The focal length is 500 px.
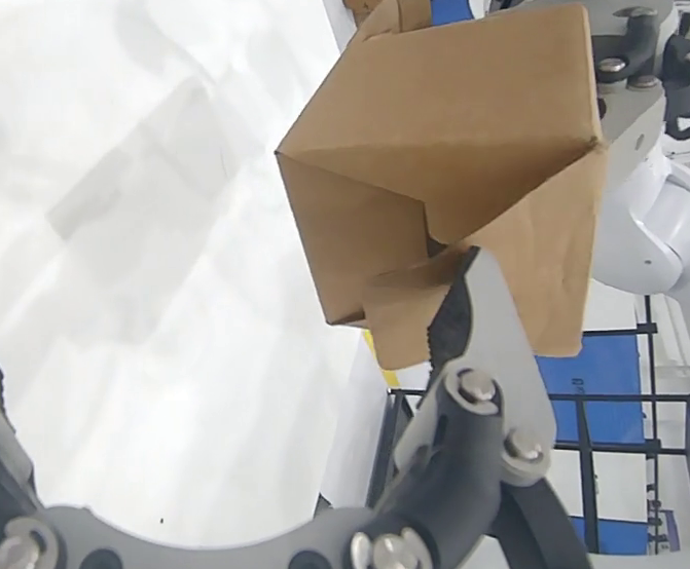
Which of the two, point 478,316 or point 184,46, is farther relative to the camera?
point 184,46

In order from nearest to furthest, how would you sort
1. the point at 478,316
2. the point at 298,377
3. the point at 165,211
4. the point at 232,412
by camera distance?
the point at 478,316
the point at 165,211
the point at 232,412
the point at 298,377

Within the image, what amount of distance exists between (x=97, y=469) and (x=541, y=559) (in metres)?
0.219

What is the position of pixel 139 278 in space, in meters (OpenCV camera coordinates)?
(-0.117, -0.002, 0.270)

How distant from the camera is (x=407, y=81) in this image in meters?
0.154

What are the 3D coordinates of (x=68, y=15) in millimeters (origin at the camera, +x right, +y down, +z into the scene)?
(-145, -145, 224)

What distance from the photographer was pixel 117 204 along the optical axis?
25.4 cm

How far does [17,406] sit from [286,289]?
27.4 centimetres

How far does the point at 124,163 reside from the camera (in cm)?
26.2

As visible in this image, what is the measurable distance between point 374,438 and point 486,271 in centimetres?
221.2

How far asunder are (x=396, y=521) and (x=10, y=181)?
0.212m

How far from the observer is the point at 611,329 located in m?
3.759

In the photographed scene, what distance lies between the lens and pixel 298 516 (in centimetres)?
43.9

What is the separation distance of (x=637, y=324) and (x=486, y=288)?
4020 millimetres

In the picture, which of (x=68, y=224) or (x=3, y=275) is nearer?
(x=3, y=275)

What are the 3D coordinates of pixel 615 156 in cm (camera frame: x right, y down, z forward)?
(8.1, -3.9, 16.8)

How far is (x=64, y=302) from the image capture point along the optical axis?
8.60 inches

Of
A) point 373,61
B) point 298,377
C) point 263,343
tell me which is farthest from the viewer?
point 298,377

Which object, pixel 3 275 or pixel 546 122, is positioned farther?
pixel 3 275

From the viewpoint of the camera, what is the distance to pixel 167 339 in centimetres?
29.0

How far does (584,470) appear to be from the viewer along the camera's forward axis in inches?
78.67

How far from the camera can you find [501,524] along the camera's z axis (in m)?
0.091

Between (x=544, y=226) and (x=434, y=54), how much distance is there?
66 millimetres
